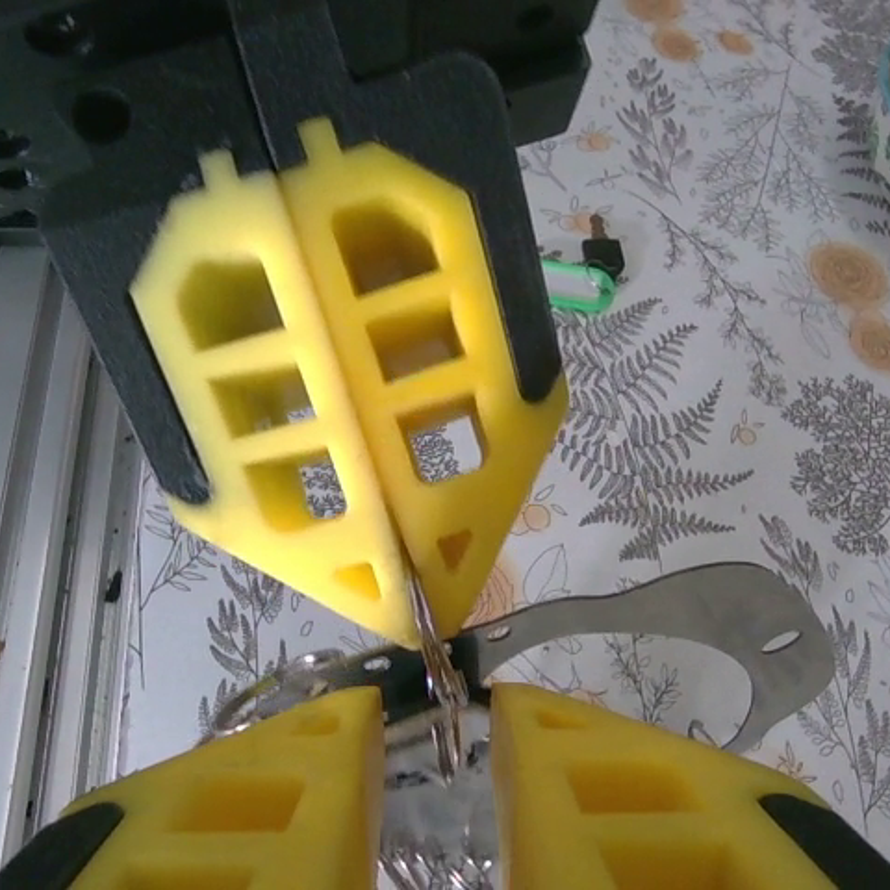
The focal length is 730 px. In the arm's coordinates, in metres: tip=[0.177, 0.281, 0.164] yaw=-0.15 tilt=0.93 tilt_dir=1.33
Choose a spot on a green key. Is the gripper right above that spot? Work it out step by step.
Green key: at (573, 282)
Going straight down, the gripper lands at: (436, 723)
Error right in the picture ≈ 0.082 m
Error up in the picture ≈ 0.199 m
Picture right, in the arm's axes = (cos(yaw), sin(yaw)) = (cos(-0.15), sin(-0.15)) = (0.989, -0.149)
Picture up, in the arm's axes = (-sin(yaw), cos(yaw)) = (0.149, 0.989)
Move = error right * picture right + error up * picture up = 0.082 * (0.989, -0.149) + 0.199 * (0.149, 0.989) = (0.111, 0.185) m
Goal = tip + move = (0.177, 0.281) + (0.111, 0.185) = (0.288, 0.466) m
Distance to move = sqrt(0.111^2 + 0.185^2) = 0.216 m
Lined up (within 0.02 m)? 0.216 >= 0.02, so no
